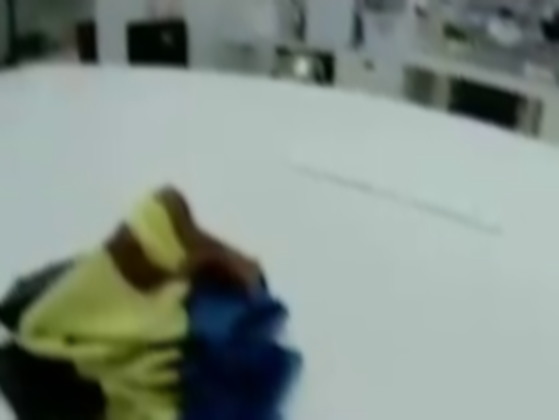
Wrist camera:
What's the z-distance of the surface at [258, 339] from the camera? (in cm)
25.1 cm, roughly.
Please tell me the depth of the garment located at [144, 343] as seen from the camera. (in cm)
Somewhere near 21.1 cm.
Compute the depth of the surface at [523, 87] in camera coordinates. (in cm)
214.3 cm, roughly.
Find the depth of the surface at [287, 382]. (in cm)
Approximately 24.5 cm.
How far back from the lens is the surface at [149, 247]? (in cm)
It's roughly 22.6 cm from the lens.
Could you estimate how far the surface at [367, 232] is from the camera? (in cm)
Roughly 44.5 cm from the viewpoint.
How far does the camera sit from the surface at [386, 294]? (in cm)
I'd estimate 35.1 cm.
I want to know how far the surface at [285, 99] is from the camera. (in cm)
About 102.1 cm.
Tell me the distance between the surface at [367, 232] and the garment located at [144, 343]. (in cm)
Approximately 28.5 cm.
